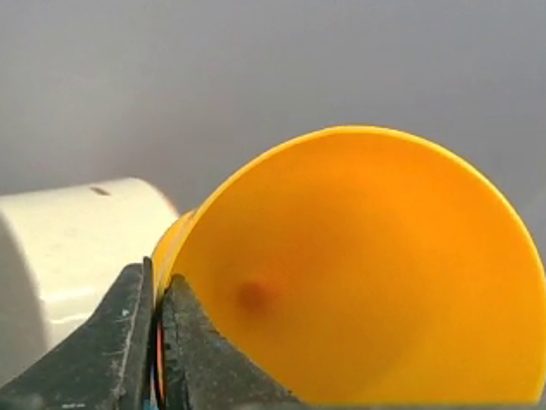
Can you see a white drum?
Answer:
Yes
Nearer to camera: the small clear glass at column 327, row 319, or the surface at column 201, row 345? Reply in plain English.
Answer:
This image doesn't seem to have a small clear glass in it.
